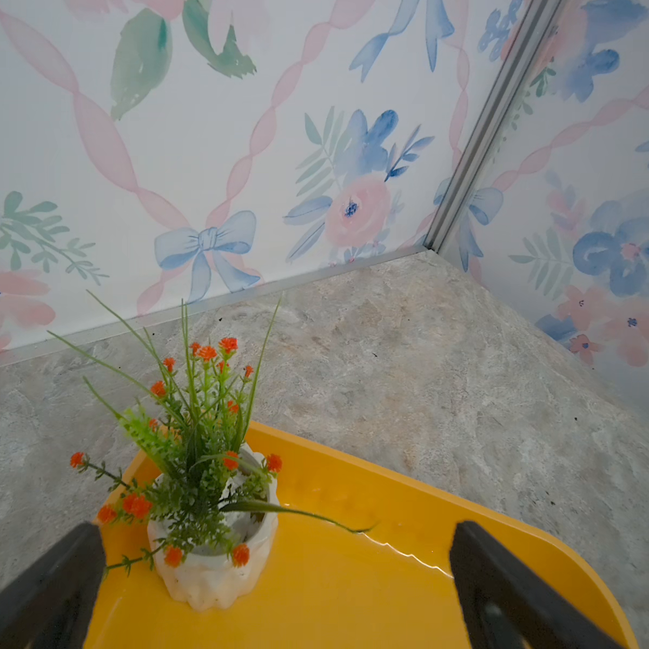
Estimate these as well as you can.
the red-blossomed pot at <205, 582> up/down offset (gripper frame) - Down: 15cm.
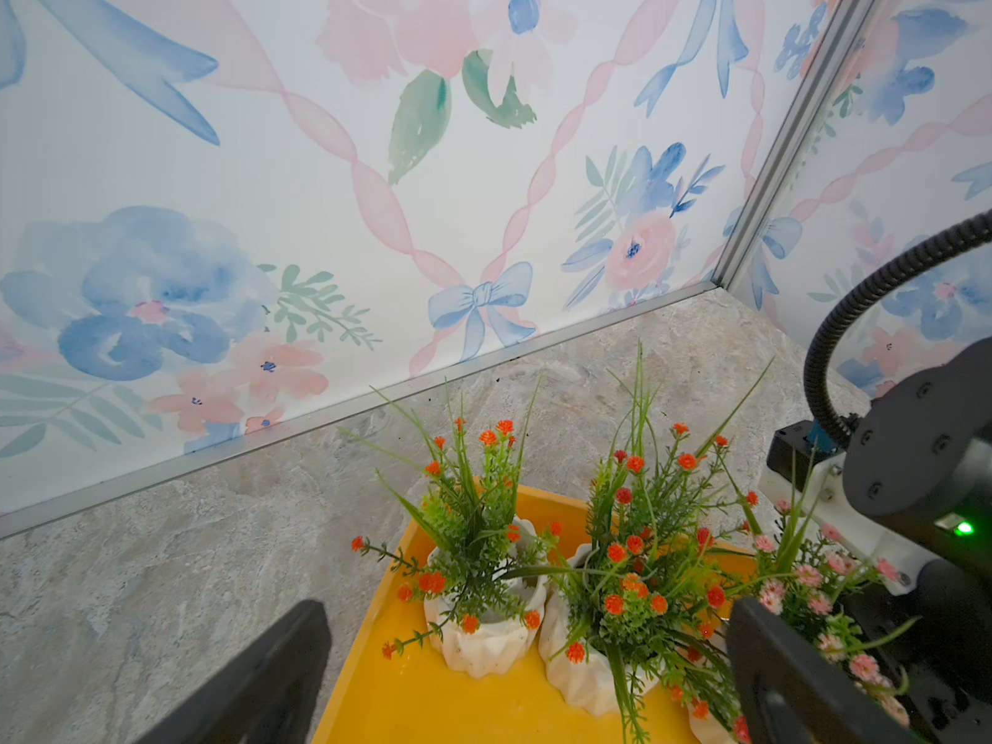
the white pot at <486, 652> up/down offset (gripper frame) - Down: 18cm.
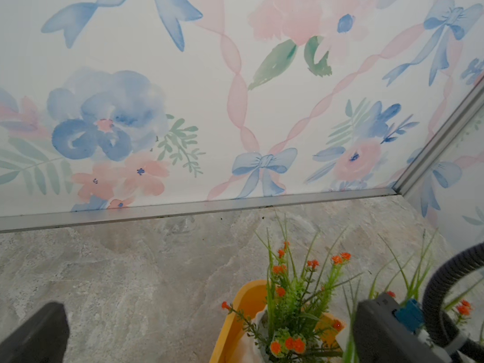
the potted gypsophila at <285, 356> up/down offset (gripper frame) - Down: 18cm.
